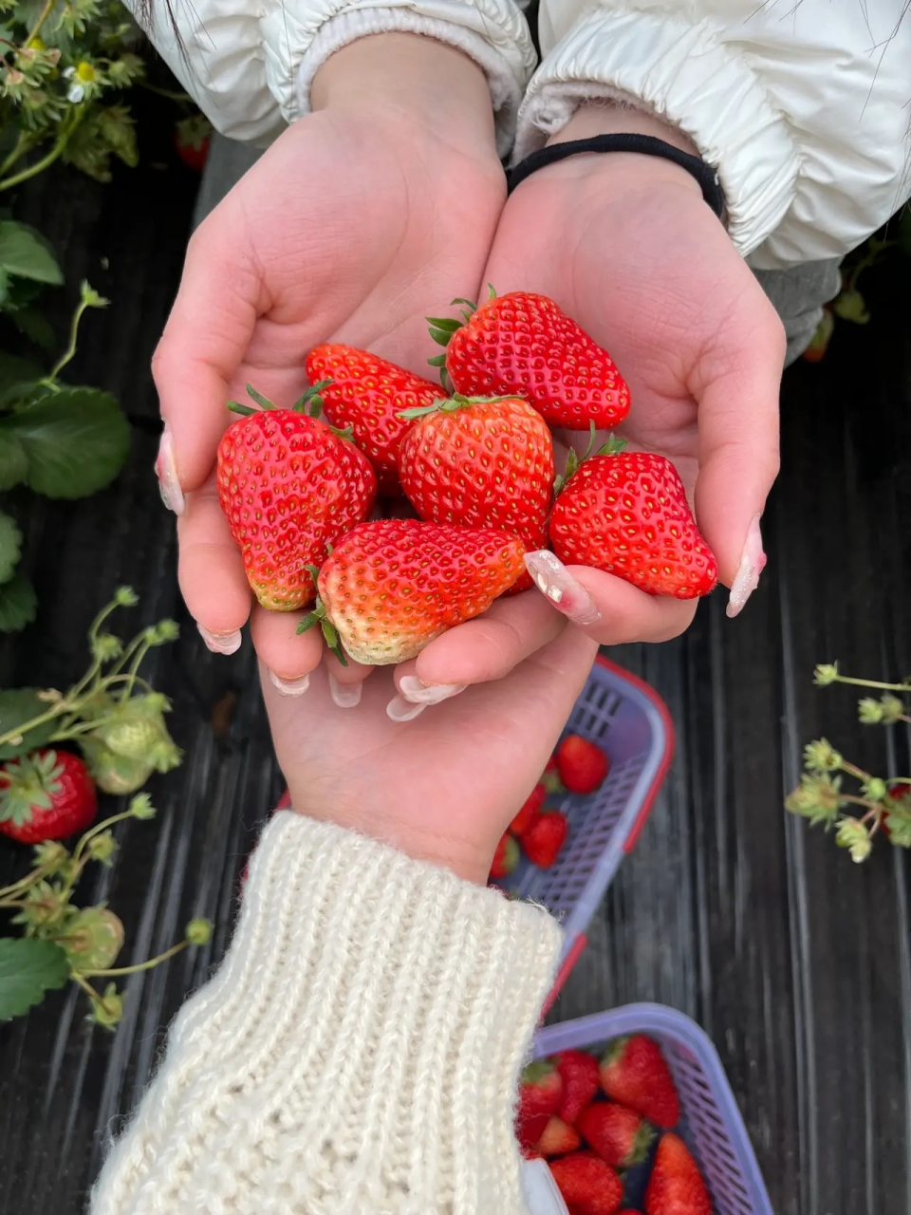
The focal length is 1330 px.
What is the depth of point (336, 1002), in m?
0.32
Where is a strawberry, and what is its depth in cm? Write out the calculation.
Position in the image: (288, 495)
Edge pixels: (290, 608), (305, 393)
Size in pixels = sqrt((305 - 290)^2 + (608 - 393)^2) = 216 px
True size: about 5.5 cm
Distance from the camera = focal length * true size / size in pixels = 1330 * 5.5 / 216 = 33.9 cm
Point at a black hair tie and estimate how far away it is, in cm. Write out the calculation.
Position in the image: (625, 144)
Edge pixels: (519, 161), (715, 169)
Size in pixels = sqrt((715 - 519)^2 + (169 - 161)^2) = 196 px
True size: about 5.8 cm
Distance from the camera = focal length * true size / size in pixels = 1330 * 5.8 / 196 = 39.4 cm
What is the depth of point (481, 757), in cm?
36.3
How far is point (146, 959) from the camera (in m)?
0.49
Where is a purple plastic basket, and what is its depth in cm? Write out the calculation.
Position in the image: (604, 810)
Edge pixels: (553, 997), (641, 681)
Size in pixels = sqrt((641 - 553)^2 + (997 - 681)^2) = 328 px
True size: about 12.4 cm
Distance from the camera = focal length * true size / size in pixels = 1330 * 12.4 / 328 = 50.3 cm
